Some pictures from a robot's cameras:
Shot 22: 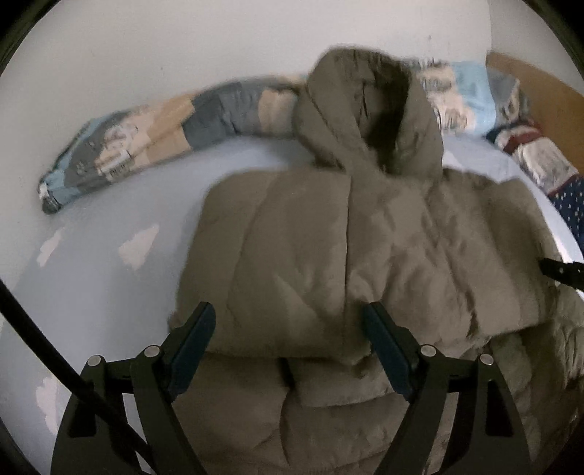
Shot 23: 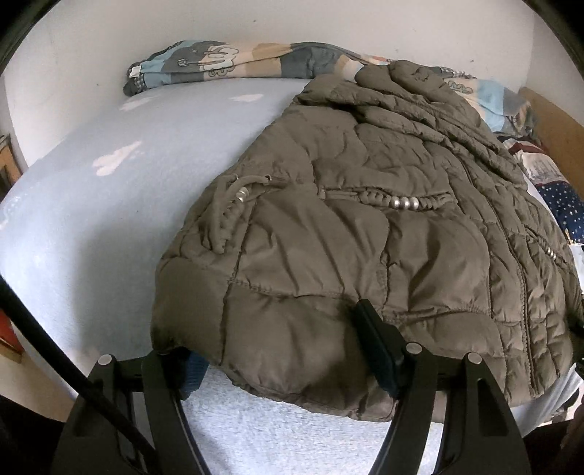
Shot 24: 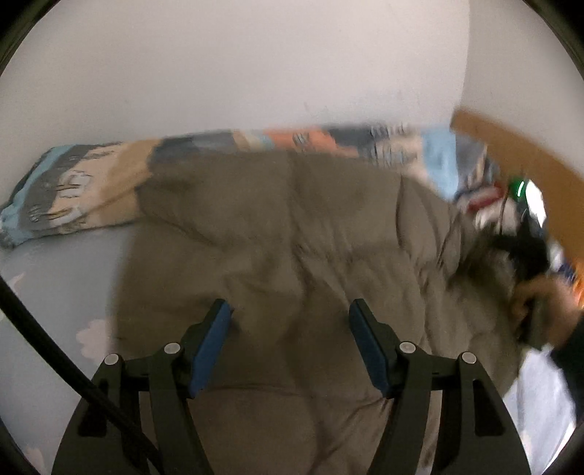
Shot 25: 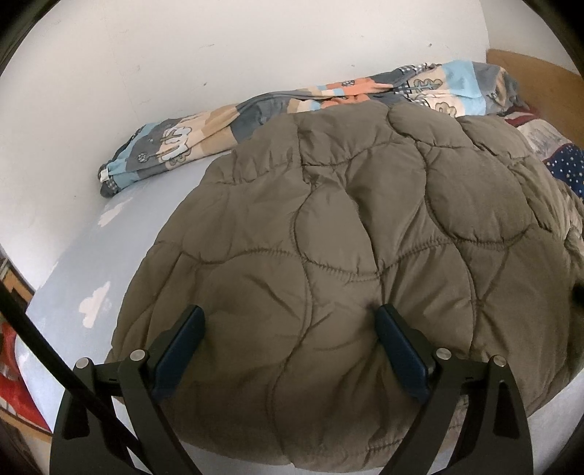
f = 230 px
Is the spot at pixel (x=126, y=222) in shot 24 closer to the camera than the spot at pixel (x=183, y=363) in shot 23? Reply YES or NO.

NO

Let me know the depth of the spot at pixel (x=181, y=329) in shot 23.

79mm

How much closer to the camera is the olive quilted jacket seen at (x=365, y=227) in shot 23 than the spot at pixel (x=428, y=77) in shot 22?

282mm

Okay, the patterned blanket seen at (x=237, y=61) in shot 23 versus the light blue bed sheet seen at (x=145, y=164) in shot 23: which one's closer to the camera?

the light blue bed sheet

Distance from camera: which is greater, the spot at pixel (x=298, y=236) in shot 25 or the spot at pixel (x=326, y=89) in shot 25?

the spot at pixel (x=326, y=89) in shot 25

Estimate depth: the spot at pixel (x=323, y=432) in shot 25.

67mm

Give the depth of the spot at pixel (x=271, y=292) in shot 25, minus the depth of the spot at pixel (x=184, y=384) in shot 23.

49mm

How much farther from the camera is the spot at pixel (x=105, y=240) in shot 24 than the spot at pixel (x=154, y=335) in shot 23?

282mm

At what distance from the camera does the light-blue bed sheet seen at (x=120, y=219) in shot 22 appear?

328mm

